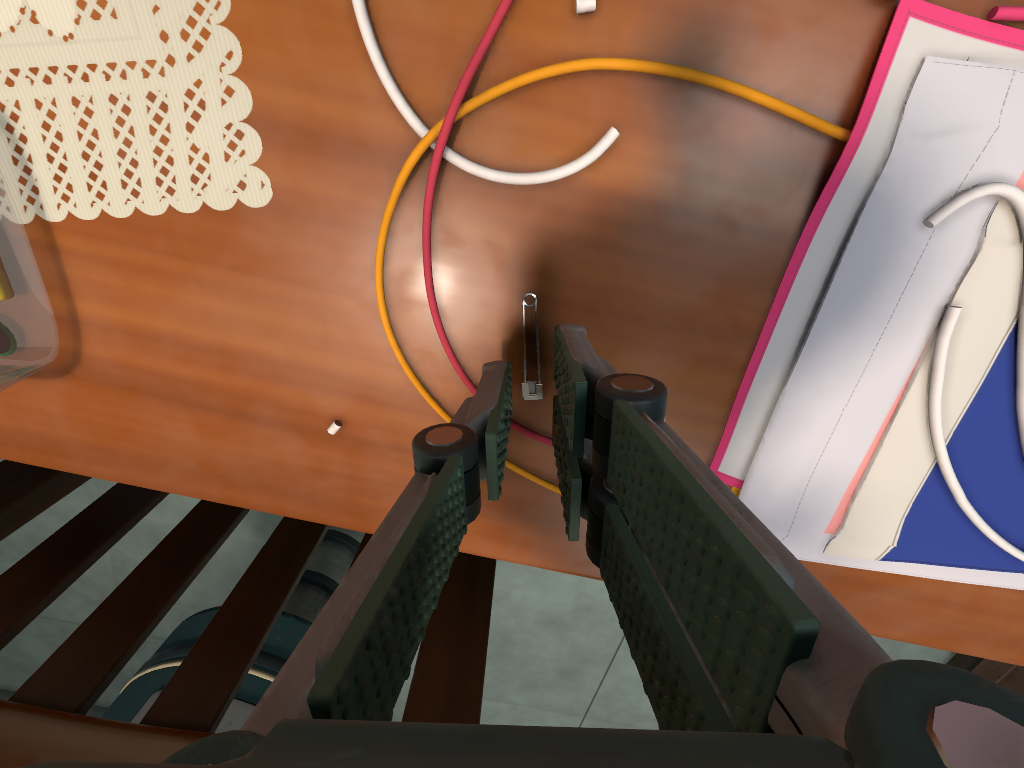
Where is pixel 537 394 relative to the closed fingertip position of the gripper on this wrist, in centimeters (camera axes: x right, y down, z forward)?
(0.5, -0.5, 4.4)

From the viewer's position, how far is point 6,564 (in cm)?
137.5

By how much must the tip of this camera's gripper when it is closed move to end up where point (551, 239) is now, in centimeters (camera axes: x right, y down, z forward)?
(0.9, -7.7, 1.7)

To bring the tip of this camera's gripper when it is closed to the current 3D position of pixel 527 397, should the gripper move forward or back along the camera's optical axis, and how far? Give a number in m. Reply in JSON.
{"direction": "forward", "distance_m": 0.044}

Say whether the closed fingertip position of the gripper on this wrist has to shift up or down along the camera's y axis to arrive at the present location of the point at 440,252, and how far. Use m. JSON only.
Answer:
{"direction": "up", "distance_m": 0.072}

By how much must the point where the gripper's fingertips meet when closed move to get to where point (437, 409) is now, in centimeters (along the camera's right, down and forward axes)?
(-4.9, 0.4, 4.8)

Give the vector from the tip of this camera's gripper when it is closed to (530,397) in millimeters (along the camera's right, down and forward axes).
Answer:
(1, -3, 44)

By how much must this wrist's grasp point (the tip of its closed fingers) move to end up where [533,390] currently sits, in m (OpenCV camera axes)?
(0.003, -0.007, 0.045)

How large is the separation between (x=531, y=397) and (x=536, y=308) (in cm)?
4.7

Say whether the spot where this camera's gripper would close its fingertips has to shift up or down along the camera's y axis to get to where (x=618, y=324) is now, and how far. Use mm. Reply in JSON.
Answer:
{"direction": "up", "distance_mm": 40}

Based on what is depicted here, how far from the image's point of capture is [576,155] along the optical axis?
0.179 m

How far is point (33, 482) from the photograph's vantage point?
31.7 centimetres

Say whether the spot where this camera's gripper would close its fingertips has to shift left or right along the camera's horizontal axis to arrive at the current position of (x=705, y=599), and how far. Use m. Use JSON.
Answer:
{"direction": "right", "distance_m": 0.023}

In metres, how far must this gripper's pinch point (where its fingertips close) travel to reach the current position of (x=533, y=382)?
0.045

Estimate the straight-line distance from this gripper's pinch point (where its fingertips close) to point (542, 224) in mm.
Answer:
84

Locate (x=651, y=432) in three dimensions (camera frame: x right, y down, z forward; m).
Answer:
(0.031, 0.011, 0.094)

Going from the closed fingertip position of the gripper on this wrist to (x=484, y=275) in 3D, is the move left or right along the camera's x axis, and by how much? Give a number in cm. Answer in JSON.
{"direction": "left", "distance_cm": 2.2}

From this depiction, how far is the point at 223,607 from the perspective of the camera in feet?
0.929
